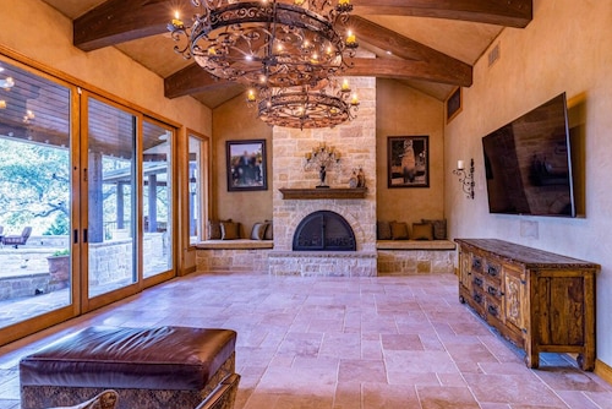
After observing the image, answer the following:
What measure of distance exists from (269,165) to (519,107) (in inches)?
210

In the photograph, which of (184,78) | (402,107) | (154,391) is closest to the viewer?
(154,391)

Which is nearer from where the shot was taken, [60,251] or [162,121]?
[60,251]

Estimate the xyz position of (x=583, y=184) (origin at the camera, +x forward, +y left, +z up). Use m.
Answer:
(2.65, -2.22, 0.16)

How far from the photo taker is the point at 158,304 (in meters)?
4.77

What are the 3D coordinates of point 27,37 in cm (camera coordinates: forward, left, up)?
(370, 273, 164)

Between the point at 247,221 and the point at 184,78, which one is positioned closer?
the point at 184,78

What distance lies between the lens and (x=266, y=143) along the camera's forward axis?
7966mm

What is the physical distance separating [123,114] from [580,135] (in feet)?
18.0

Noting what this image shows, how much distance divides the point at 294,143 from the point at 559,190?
4.78 metres

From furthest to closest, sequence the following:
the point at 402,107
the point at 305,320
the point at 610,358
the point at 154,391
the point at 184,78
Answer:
1. the point at 402,107
2. the point at 184,78
3. the point at 305,320
4. the point at 610,358
5. the point at 154,391

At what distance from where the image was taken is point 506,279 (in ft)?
9.70

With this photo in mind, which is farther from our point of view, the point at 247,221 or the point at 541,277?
the point at 247,221

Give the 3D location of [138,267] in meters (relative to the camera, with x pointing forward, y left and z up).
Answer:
(5.49, 2.51, -0.96)

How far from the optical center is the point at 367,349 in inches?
121

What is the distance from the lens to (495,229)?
4433 millimetres

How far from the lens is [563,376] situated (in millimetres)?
2443

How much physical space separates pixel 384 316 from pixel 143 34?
4.21 metres

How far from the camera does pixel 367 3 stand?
3.77 m

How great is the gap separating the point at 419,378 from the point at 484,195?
10.7 feet

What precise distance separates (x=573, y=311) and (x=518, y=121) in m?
1.77

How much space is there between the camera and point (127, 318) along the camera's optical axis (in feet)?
13.6

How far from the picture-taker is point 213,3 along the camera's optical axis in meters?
3.02
